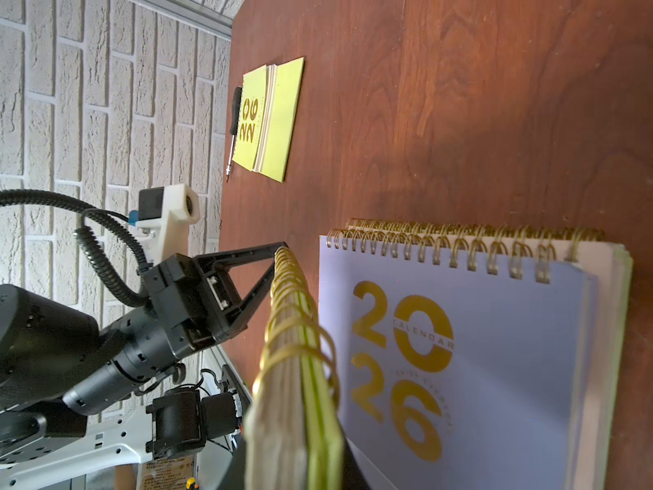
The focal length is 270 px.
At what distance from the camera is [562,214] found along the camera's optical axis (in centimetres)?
14.9

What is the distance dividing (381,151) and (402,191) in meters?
0.041

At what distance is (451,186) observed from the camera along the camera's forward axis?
192mm

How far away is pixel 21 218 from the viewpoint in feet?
1.588

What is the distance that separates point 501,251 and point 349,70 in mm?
223

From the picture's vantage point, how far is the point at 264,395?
0.209 feet

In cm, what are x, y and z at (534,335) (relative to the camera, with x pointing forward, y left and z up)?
(11.8, -8.0, -3.3)

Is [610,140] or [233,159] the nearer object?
[610,140]

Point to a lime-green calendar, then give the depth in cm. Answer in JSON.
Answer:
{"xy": [298, 403], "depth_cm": 6.3}

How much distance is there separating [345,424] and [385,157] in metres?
0.194

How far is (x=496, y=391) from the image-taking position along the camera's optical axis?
128 mm

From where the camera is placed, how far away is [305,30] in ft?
1.108

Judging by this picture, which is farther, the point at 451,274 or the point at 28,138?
the point at 28,138

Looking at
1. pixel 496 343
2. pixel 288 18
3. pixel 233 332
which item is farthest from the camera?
pixel 288 18

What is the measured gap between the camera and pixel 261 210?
0.440 meters

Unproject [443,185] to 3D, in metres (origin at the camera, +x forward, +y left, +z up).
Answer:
(0.196, -0.078, 0.038)

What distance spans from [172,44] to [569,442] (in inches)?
34.06

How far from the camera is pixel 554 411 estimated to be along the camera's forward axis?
4.50 inches
